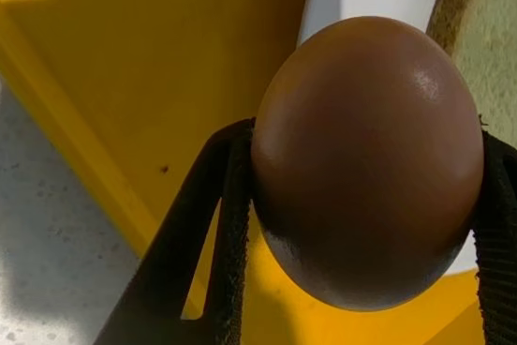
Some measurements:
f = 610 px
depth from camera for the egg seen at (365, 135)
3.8 inches.
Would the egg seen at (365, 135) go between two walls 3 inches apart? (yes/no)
Yes.
